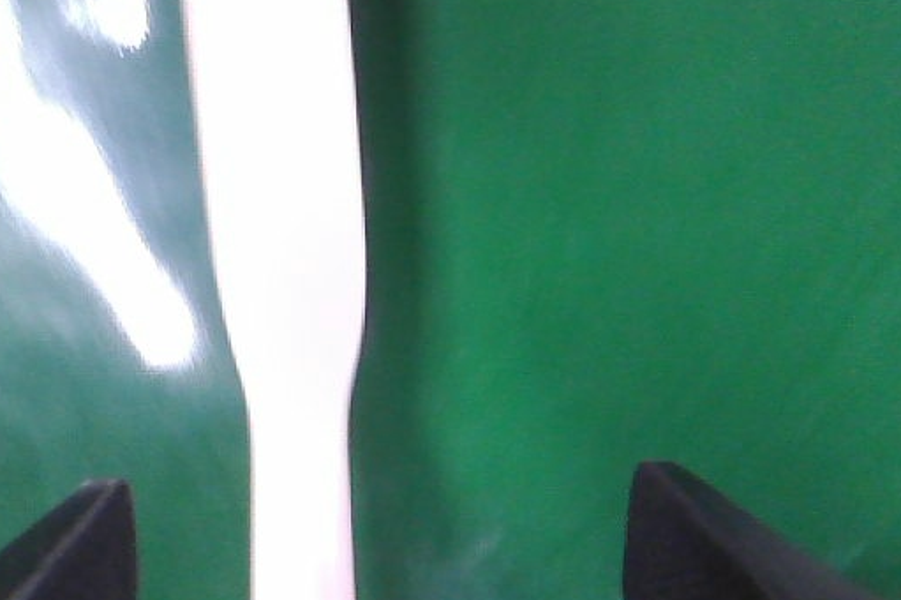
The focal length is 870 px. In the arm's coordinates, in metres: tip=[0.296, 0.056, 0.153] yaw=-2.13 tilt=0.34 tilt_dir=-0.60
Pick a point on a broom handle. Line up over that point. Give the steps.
Broom handle: at (279, 274)
Spot straight below the gripper: (360, 399)
Error right in the image ≈ -0.021 m
Error up in the image ≈ 0.037 m
Image right, in the arm's axes = (cos(yaw), sin(yaw)) = (cos(-2.13), sin(-2.13)) = (-0.531, -0.848)
Image up, in the arm's axes = (-sin(yaw), cos(yaw)) = (0.848, -0.531)
Move = error right × image right + error up × image up = -0.021 × (-0.531, -0.848) + 0.037 × (0.848, -0.531) = (0.043, -0.002) m
Goal = tip + move = (0.296, 0.056) + (0.043, -0.002) = (0.339, 0.054) m
Distance to move = √(0.043² + (-0.002)²) = 0.043 m
Lined up to begin with (within 0.02 m)? 0.043 ≥ 0.02, so no
